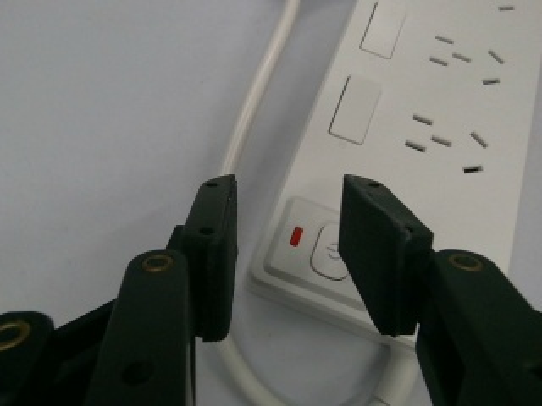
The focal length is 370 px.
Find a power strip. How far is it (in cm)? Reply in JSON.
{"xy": [420, 124], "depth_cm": 14.2}
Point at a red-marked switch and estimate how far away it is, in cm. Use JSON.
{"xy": [297, 232], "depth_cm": 12.4}
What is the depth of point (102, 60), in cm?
17.3
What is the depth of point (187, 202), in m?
0.153
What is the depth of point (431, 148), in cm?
13.9
